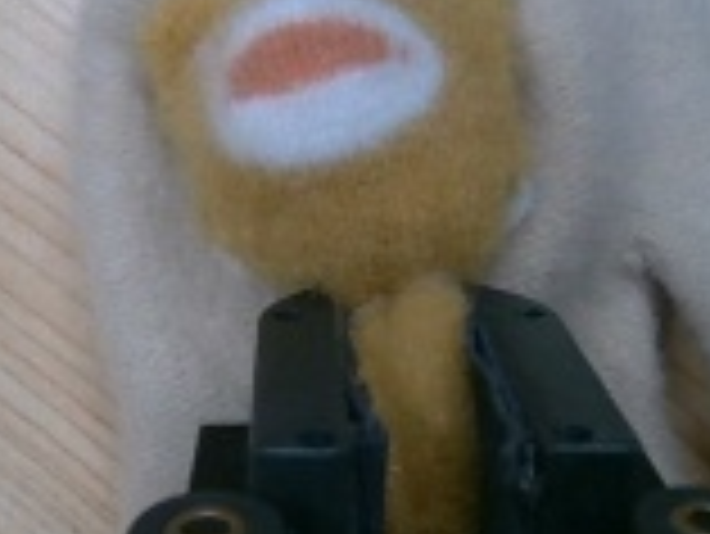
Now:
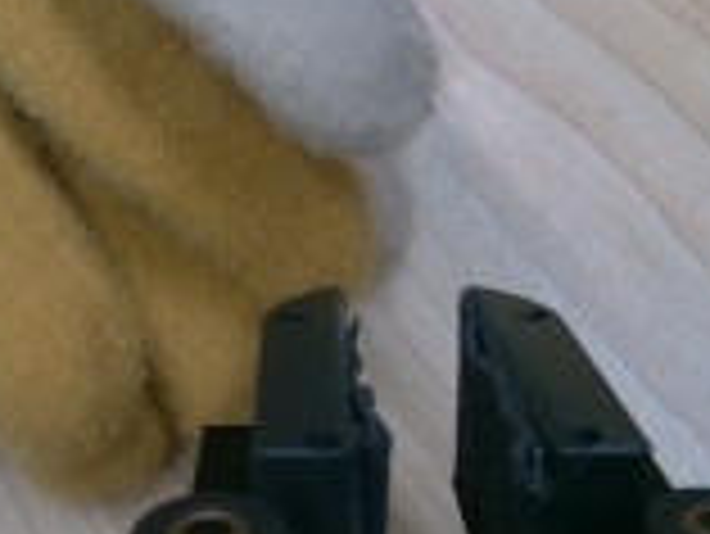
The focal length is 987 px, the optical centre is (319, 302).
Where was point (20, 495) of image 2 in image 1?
out of view
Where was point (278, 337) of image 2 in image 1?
on the gripper
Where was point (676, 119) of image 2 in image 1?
out of view
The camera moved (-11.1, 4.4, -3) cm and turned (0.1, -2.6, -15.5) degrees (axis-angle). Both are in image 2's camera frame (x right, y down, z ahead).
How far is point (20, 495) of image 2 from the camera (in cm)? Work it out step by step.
Match in image 1: out of view, so can't triangulate
Depth ≈ 12.5 cm
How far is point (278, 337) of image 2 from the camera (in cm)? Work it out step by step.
Match in image 1: it moves with the camera, so can't triangulate
Depth ≈ 8.7 cm
